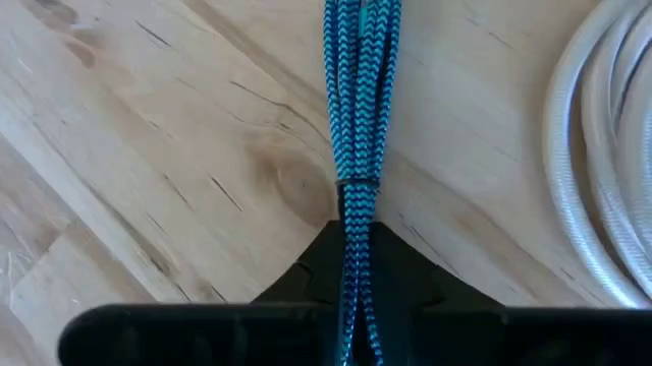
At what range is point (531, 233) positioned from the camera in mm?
94

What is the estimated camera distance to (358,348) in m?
0.092

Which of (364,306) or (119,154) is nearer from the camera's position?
(364,306)

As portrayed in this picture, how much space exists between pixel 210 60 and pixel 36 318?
0.345 ft

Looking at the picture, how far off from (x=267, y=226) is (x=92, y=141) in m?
0.069

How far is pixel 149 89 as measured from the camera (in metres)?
0.112

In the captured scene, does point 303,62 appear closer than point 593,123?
No

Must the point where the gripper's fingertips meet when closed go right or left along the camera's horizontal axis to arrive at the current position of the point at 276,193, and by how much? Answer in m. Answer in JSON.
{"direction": "left", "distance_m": 0.026}

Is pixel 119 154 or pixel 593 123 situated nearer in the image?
pixel 593 123

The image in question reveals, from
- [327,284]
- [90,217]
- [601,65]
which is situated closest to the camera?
[327,284]

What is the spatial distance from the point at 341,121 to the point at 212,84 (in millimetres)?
47

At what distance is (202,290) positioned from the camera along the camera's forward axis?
0.341 ft

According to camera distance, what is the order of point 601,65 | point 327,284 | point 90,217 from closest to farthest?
point 327,284
point 601,65
point 90,217

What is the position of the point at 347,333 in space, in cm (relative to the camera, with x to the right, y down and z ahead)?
(0.5, 4.0, 8.9)

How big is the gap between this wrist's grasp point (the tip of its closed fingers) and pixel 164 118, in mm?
78

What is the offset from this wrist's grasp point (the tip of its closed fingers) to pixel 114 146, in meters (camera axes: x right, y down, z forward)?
(-0.083, -0.032, 0.002)

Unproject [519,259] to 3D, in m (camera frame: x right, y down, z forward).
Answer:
(0.054, 0.021, 0.094)

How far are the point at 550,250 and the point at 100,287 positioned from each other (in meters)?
0.140

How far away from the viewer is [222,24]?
111mm

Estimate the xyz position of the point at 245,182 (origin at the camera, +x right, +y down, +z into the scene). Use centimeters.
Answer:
(-2.7, -0.1, 10.5)

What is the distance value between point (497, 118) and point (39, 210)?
6.07 inches

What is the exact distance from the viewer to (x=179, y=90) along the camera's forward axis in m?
0.111

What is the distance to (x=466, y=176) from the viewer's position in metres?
0.097

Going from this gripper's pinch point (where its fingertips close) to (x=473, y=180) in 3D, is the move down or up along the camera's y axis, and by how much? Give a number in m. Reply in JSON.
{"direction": "up", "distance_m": 0.021}

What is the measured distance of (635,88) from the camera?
86 mm

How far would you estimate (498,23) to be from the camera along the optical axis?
100mm
